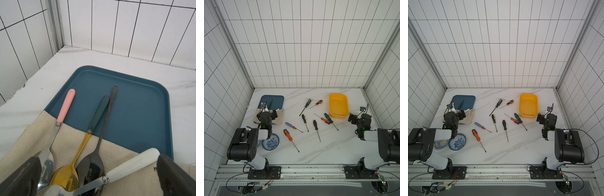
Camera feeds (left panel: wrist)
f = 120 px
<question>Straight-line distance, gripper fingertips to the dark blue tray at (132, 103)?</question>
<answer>20.3 centimetres</answer>
